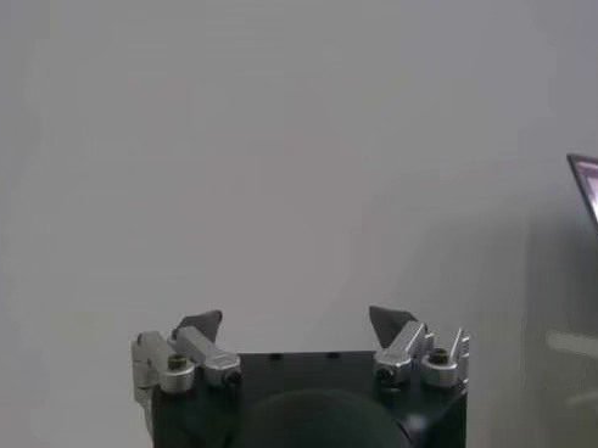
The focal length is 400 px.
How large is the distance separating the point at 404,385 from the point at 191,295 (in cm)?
40.3

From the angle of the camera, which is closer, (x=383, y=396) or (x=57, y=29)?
(x=383, y=396)

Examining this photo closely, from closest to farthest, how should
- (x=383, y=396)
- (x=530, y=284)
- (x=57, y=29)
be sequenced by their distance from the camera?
1. (x=383, y=396)
2. (x=57, y=29)
3. (x=530, y=284)

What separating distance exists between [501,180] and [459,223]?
4.01 inches

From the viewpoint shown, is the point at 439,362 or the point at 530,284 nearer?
the point at 439,362

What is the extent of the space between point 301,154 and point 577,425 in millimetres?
580

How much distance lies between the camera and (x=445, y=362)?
0.151 metres

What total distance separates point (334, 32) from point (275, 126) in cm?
16.7

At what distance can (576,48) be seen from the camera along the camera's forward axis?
2.261 feet

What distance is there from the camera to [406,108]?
0.604 metres

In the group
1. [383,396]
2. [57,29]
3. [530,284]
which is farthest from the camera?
[530,284]

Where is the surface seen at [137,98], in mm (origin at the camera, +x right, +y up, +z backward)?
(-210, 163, -513)

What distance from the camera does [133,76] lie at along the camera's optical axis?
0.514 metres

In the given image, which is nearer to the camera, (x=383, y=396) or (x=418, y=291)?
(x=383, y=396)

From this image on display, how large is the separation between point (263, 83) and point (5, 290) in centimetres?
41.6

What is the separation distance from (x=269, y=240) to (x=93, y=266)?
22.3cm

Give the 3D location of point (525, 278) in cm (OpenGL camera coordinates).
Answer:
(34.6, -8.3, -61.9)

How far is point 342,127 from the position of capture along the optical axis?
0.578 metres

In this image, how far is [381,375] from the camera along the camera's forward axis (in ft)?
0.484

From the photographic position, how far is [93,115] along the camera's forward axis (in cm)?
50.0

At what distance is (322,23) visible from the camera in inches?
22.83

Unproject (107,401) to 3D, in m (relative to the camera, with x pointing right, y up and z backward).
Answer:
(-0.231, -0.213, -0.469)

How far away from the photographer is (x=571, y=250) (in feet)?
2.114
